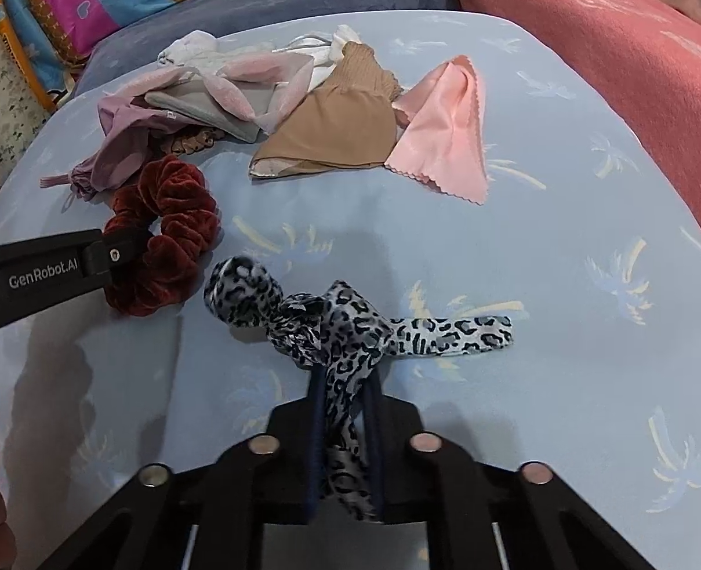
Need the closer of point 479,272 and point 87,174 to the camera.
Point 479,272

I'm wondering how far point 359,542 is from point 566,233. Use meters.
Approx. 0.156 metres

Camera-to-point 359,542 range in meters?
Approx. 0.096 metres

Can you see whether point 202,116 or point 566,233 is farther from the camera?
Point 202,116

what is distance of point 280,87 to the camera
Use meters.
Approx. 0.183 metres

Between point 87,174 and point 202,116, what's the distance in meters?
Approx. 0.088 metres

